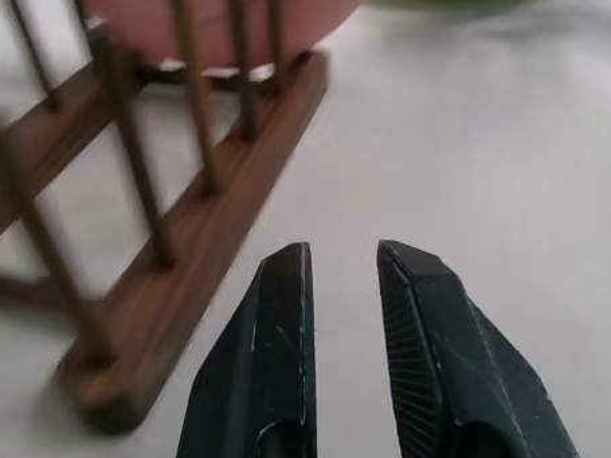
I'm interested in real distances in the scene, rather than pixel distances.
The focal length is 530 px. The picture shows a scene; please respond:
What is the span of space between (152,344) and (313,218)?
8.5cm

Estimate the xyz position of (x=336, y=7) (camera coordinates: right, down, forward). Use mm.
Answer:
(14, -98, 231)

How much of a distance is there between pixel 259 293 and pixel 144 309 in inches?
3.61

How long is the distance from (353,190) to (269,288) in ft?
0.489

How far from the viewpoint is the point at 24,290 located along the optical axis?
17.9 centimetres

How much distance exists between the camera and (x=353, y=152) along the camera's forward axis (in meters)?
0.242

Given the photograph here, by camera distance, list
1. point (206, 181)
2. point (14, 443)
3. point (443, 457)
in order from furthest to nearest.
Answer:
point (206, 181) → point (14, 443) → point (443, 457)

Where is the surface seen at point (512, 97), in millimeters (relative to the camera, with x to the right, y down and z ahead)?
(106, -68, 272)

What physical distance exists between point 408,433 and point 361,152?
179mm

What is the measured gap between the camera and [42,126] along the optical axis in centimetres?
23.7

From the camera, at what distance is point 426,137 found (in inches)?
9.79

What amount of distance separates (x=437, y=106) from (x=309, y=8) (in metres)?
0.083

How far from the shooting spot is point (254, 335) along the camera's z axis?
0.071 meters

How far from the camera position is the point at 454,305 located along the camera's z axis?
7.4cm

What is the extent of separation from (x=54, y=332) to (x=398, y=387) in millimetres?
138

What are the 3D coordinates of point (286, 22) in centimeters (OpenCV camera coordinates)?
(-0.8, -9.2, 23.3)

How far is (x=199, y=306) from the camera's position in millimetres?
176

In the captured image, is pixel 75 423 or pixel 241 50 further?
pixel 241 50

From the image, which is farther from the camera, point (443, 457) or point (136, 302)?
point (136, 302)

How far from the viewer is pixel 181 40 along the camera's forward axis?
0.158 metres

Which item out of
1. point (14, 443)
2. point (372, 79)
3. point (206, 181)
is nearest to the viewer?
point (14, 443)

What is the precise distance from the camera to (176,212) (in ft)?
0.619

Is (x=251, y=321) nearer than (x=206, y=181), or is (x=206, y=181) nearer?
(x=251, y=321)
